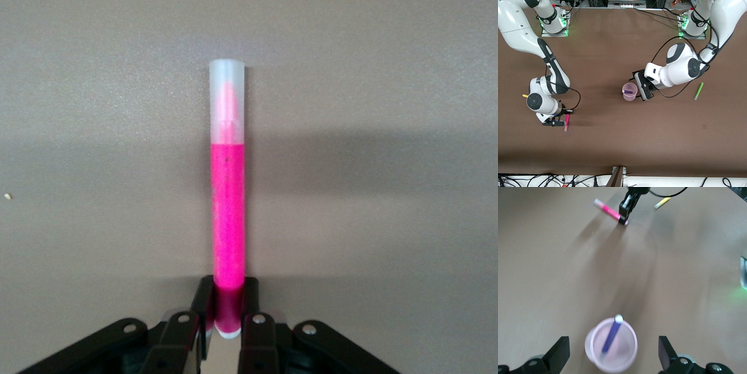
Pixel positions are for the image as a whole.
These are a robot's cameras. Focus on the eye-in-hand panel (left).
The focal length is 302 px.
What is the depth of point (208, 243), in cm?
15.6
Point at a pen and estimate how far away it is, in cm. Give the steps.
Position in the image: (228, 196)
Endpoints: (227, 59), (228, 337)
Span in the image = √((228 - 227)² + (337 - 59)²) = 278 px
True span ≈ 13.1 cm
Depth = focal length · true span / span in the image = 302 · 13.1 / 278 = 14.2 cm
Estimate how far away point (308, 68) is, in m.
0.137
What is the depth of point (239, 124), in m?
0.132
